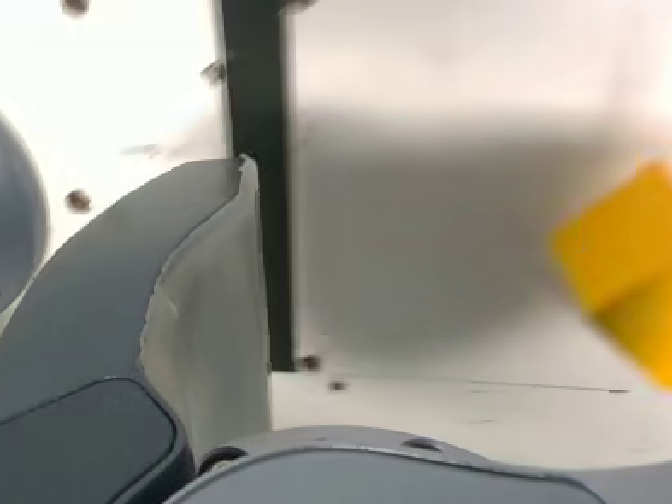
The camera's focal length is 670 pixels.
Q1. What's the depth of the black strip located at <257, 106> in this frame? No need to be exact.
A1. Approximately 0.20 m.

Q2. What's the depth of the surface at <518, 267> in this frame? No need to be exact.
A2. Approximately 0.23 m.

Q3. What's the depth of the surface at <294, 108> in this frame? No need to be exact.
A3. Approximately 0.20 m.

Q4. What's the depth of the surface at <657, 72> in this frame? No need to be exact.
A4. Approximately 0.19 m.

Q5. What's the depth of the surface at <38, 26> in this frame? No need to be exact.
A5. Approximately 0.18 m.

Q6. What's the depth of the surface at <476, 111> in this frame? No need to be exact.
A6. Approximately 0.20 m.

